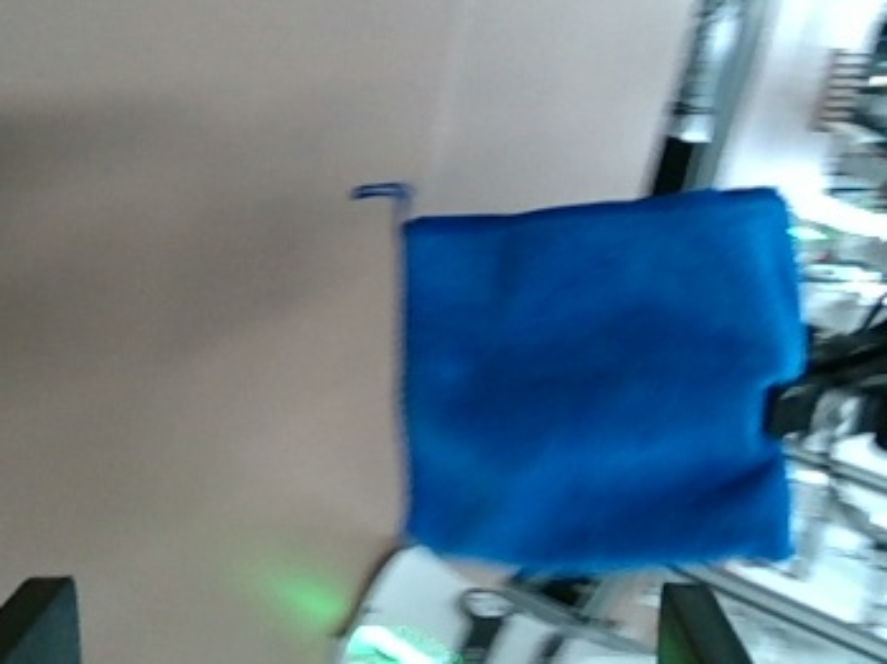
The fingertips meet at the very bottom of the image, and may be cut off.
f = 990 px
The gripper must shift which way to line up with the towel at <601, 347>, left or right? right
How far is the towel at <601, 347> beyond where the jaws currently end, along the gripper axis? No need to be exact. 25 centimeters
